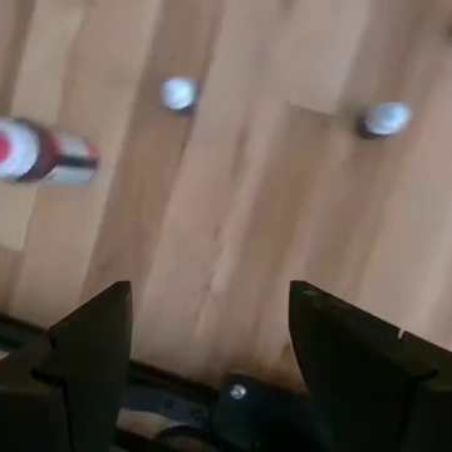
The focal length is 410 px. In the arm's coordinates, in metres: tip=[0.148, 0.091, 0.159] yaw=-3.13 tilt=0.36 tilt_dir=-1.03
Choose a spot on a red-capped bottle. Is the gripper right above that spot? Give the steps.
Red-capped bottle: pixel (25, 153)
Where the gripper would land: (239, 243)
Gap right in the picture ~ -0.101 m
Gap up in the picture ~ 0.051 m
Picture right, in the arm's axes = (cos(yaw), sin(yaw)) = (cos(-3.13), sin(-3.13)) = (-1.000, -0.012)
Picture up, in the arm's axes = (-sin(yaw), cos(yaw)) = (0.012, -1.000)
Move = gap right * picture right + gap up * picture up = -0.101 * (-1.000, -0.012) + 0.051 * (0.012, -1.000) = (0.102, -0.050) m
New position = tip + move = (0.148, 0.091) + (0.102, -0.050) = (0.250, 0.041) m
Length of the move = sqrt(0.102**2 + (-0.050)**2) = 0.114 m
Lined up (within 0.02 m)? 0.114 >= 0.02, so no
